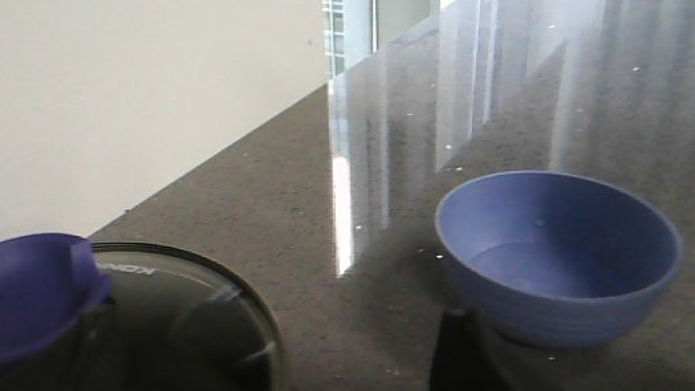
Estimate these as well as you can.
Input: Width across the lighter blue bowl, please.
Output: ~13.9 centimetres.
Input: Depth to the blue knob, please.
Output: ~23.5 centimetres.
